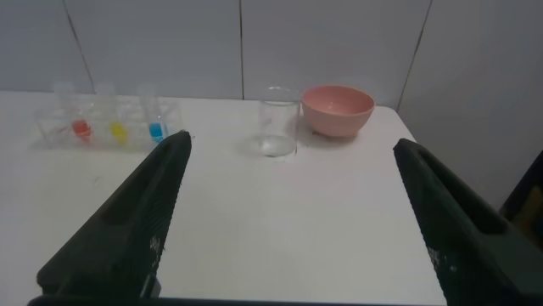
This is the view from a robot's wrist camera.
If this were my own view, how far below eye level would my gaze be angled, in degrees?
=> 35°
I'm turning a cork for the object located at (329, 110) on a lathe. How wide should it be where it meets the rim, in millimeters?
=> 143 millimetres
